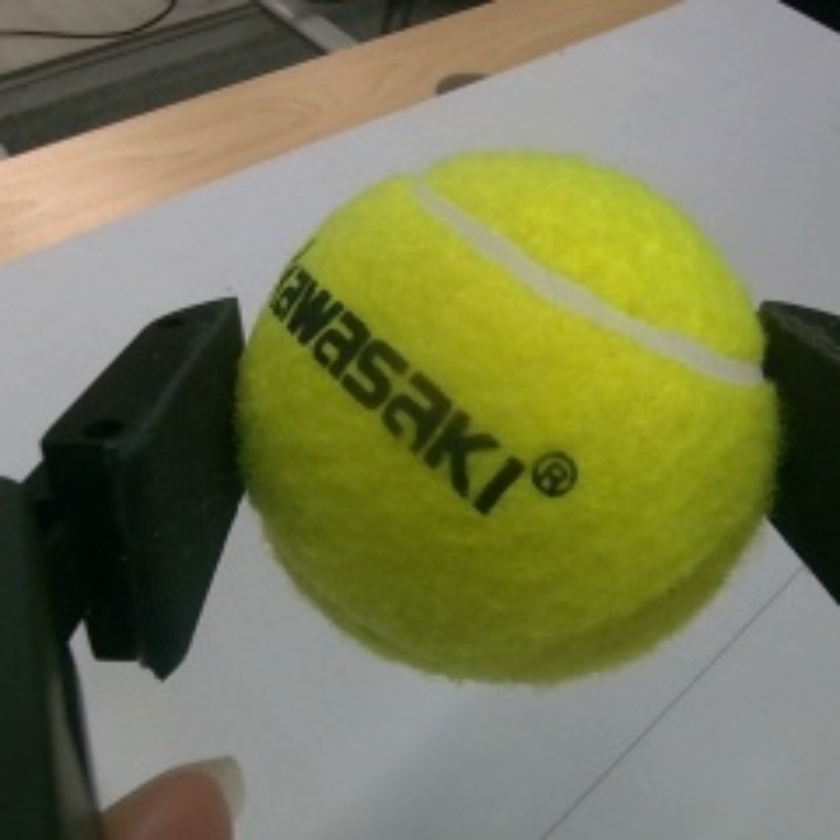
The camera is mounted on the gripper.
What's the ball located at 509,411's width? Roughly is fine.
7cm or so.
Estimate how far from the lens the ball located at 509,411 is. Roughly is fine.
Somewhere near 8cm.
